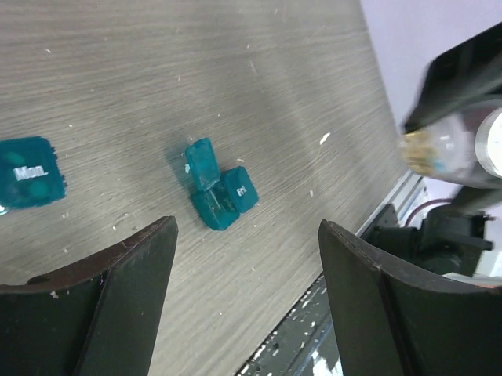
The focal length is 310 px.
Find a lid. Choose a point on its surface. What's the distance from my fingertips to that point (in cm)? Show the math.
Where the fingertips would meet: at (246, 224), depth ≈ 14.9 cm
Lid: at (202, 162), depth ≈ 25.3 cm
Forward = object depth − fingertip depth = 25.3 − 14.9 = 10.4 cm
Right of the fingertips ≈ -3.8 cm
Down from the fingertips ≈ -3.9 cm
Distance = √(forward² + right² + down²) = √(10.4² + (-3.8)² + (-3.9)²) = 11.7 cm
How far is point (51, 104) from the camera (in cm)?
20.7
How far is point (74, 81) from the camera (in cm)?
21.9
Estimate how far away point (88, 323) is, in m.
0.068
